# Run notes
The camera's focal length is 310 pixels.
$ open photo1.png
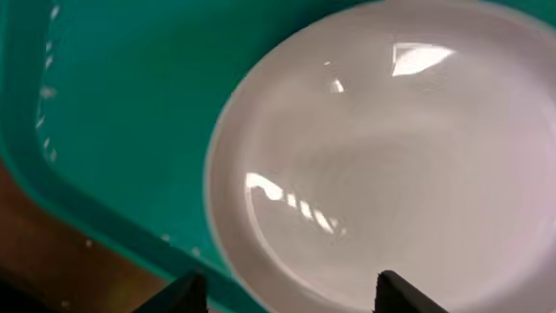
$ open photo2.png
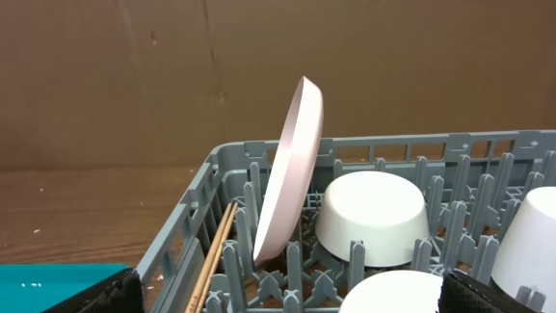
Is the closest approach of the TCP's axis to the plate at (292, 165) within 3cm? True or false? true
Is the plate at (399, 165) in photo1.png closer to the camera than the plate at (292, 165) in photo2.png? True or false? true
